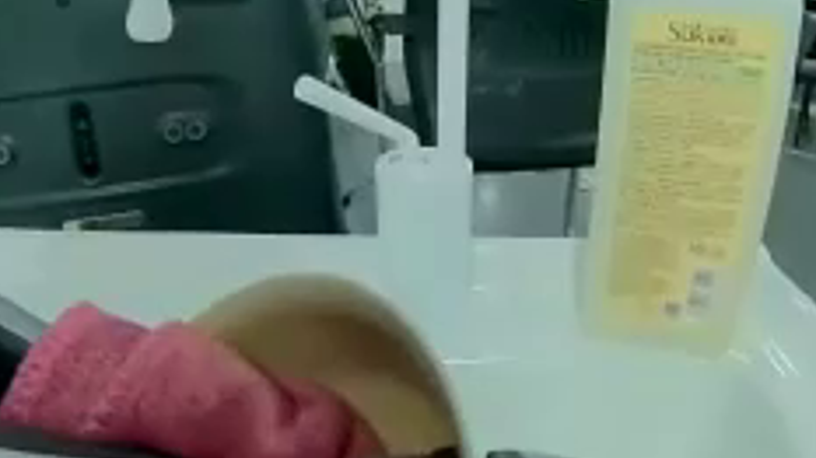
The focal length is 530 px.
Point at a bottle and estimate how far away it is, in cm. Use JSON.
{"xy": [698, 54], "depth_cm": 24.2}
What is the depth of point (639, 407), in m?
0.311
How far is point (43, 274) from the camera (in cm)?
36.0
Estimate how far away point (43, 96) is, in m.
0.492
